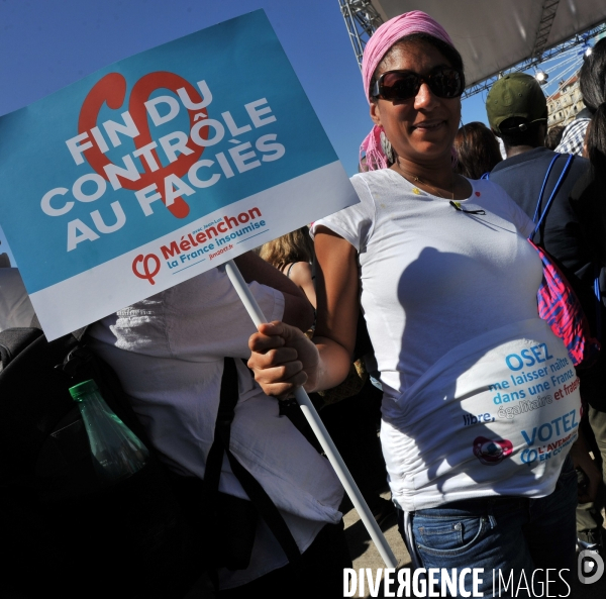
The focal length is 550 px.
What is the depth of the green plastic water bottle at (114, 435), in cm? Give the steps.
Opposite edges: (69, 387), (137, 472)
Actual span ≈ 22.8 cm
Span in pixels = √((137 − 69)² + (472 − 387)²) = 109 px
Depth = focal length × actual span / span in pixels = 550 × 22.8 / 109 = 115.0 cm
